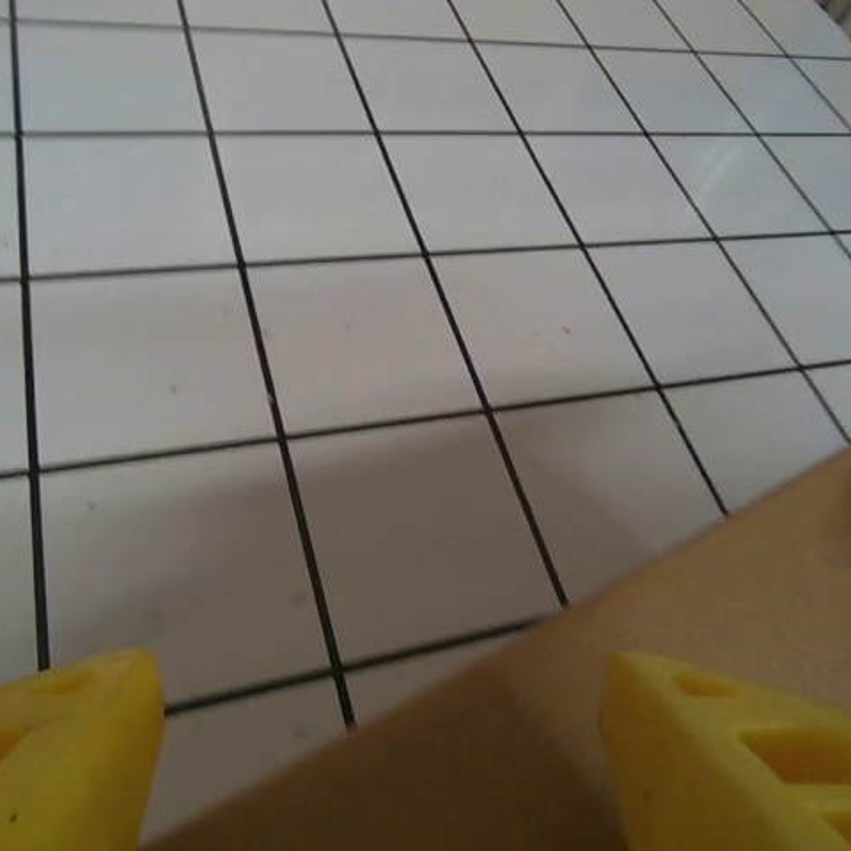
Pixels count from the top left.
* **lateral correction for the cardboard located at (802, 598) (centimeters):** right: 8
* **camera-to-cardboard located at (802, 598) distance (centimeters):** 12
